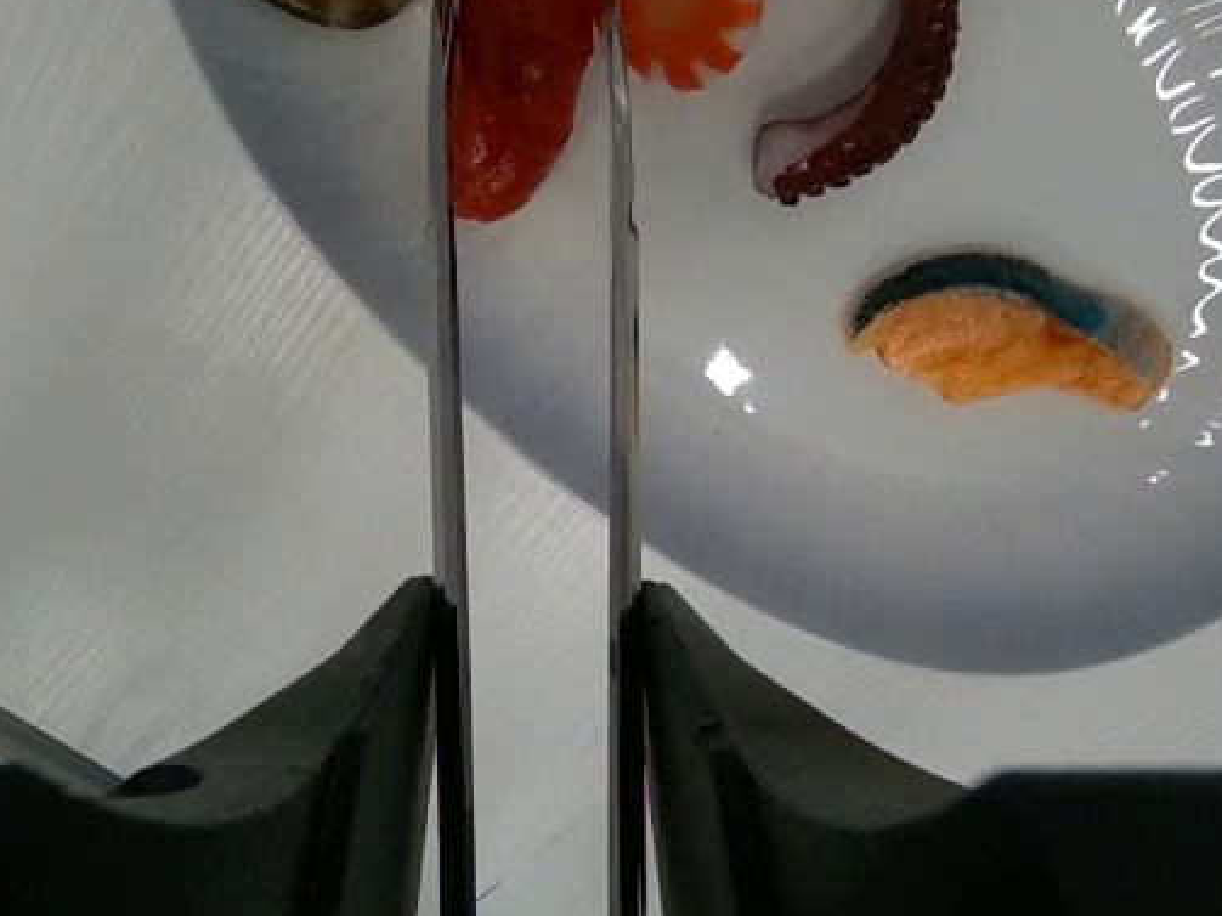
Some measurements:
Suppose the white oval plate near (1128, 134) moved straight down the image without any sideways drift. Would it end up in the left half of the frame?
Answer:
No
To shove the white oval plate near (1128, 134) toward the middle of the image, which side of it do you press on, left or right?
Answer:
Right
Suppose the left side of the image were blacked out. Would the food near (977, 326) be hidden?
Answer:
No
